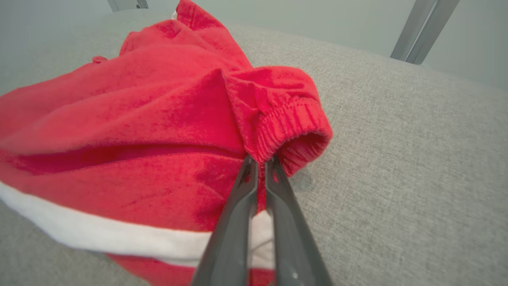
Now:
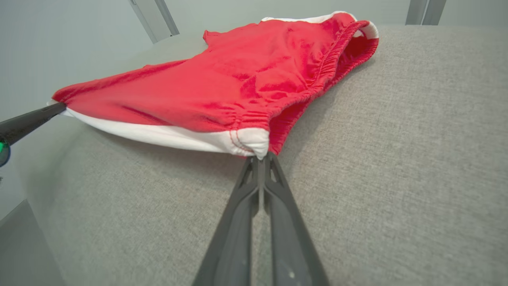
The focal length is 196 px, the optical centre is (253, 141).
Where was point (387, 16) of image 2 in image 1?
[377, 39]
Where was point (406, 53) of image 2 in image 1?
[410, 114]
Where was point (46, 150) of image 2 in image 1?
out of view
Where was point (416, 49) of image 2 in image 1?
[421, 109]
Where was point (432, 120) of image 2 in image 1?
[444, 253]
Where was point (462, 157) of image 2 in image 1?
out of view
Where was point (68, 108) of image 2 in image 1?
out of view
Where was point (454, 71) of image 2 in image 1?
[469, 159]
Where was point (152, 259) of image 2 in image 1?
out of view
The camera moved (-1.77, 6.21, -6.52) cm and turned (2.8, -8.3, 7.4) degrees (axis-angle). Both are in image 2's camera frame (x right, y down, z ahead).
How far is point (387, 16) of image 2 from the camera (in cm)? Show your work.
In image 1: (377, 39)
Lens distortion: too large to triangulate
Estimated depth ~ 50.4 cm
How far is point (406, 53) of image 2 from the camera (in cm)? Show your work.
In image 1: (410, 114)
Lens distortion: too large to triangulate
Estimated depth ~ 20.3 cm
